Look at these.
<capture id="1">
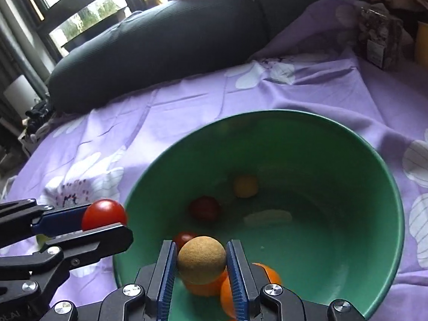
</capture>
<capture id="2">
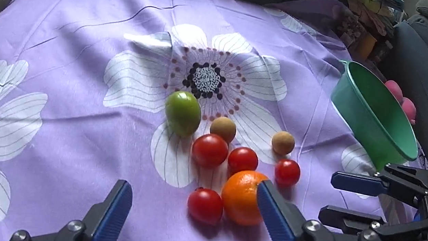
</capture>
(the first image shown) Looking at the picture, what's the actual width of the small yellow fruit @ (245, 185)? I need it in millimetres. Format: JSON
{"estimate_mm": 26}
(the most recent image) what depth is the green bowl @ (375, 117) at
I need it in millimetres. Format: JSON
{"estimate_mm": 195}
